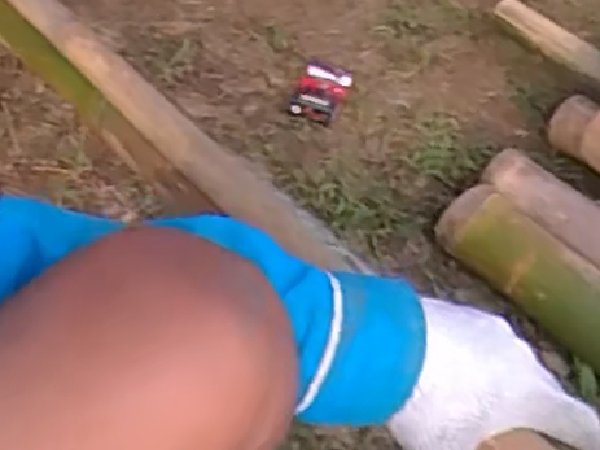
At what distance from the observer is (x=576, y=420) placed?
1.826 ft

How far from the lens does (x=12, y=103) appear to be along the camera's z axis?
3.792 ft

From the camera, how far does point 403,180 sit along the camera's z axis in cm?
104.8

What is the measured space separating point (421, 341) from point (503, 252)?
0.390 meters

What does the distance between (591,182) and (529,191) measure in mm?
141

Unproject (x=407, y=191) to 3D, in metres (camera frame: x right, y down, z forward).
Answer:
(0.127, -0.042, 1.036)

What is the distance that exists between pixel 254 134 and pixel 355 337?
64.6cm

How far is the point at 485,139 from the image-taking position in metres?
1.103

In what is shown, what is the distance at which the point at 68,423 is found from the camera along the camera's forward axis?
31.9cm

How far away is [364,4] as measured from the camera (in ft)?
4.456

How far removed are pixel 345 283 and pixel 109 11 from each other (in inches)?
36.79

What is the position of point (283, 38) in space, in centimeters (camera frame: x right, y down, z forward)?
(-2.4, -27.2, 125.1)

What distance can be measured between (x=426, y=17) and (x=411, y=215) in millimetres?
439

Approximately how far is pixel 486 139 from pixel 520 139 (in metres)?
0.042

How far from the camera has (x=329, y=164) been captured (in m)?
1.079

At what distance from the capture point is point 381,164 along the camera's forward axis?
1067 millimetres

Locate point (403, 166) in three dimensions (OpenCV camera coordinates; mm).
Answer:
(126, -73, 1063)

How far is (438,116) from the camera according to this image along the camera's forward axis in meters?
1.121
